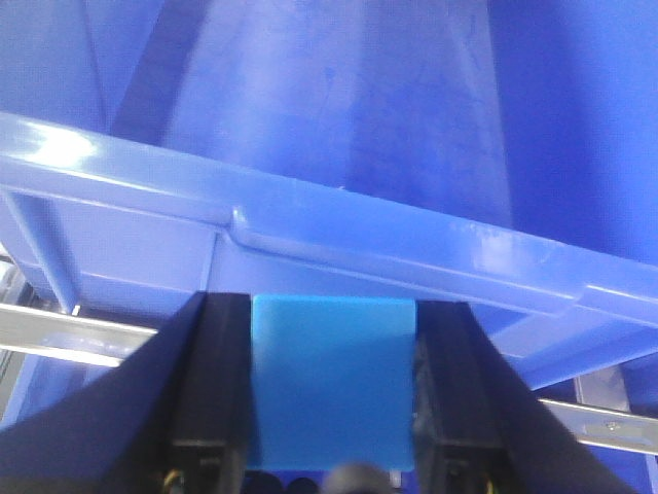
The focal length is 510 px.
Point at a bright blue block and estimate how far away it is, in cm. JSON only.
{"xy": [334, 357], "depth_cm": 10.0}
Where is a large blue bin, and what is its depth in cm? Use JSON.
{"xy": [491, 124], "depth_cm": 46.5}
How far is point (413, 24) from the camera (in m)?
0.508
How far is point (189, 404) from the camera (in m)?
0.081
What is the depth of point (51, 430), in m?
0.065
